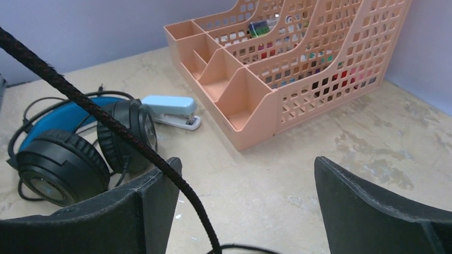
<question>Looking down from my wrist, is the peach desk organizer at pixel (272, 78) off to my left?
A) Yes B) No</question>
<answer>B) No</answer>
<question>Need the left-right offset of the blue-banded headset at pixel (58, 163) wrt the fingertips.
A) left: 20.8 cm B) right: 20.8 cm</question>
<answer>A) left: 20.8 cm</answer>
<question>What is the depth gap between the gripper fingertips and the blue-banded headset at pixel (58, 163), along the approach direction only?
A) 7.0 cm B) 3.4 cm</question>
<answer>A) 7.0 cm</answer>
